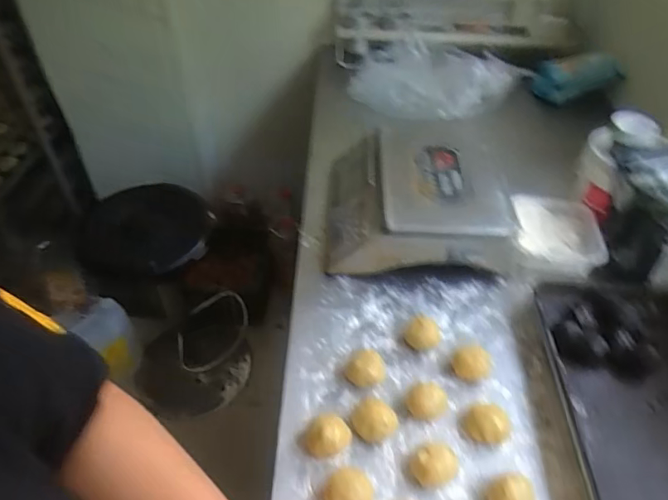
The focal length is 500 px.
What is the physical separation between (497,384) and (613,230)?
0.406 meters

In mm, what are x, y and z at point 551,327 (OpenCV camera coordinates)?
(339, 121, 780)

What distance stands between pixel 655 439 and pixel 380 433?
36.0 centimetres

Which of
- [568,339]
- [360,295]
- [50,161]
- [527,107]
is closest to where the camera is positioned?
[568,339]

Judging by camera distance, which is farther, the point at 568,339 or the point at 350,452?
the point at 568,339

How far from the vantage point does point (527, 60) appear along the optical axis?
1367 mm

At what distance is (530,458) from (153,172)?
76.20 inches

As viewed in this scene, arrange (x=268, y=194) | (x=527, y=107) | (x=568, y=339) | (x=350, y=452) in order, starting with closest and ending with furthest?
(x=350, y=452) → (x=568, y=339) → (x=527, y=107) → (x=268, y=194)

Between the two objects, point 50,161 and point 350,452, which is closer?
point 350,452

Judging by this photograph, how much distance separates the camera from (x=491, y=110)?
1.293 metres

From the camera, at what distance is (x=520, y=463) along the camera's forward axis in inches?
26.43

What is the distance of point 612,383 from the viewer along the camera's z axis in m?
0.720

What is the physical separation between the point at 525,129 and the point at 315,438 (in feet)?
3.399

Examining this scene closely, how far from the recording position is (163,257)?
112.0 centimetres

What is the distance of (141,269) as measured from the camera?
3.630 feet

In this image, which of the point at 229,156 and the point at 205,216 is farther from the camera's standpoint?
the point at 229,156

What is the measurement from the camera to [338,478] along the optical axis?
61.0 centimetres

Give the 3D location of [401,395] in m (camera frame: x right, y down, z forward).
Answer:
(0.098, 0.210, 0.722)

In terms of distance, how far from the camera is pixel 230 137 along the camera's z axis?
2.039 metres

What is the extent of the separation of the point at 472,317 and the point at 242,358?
41.24 inches

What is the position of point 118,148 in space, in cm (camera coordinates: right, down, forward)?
(-90.3, -42.5, 209.3)

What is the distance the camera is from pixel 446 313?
849mm

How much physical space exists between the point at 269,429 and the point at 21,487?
1.445m
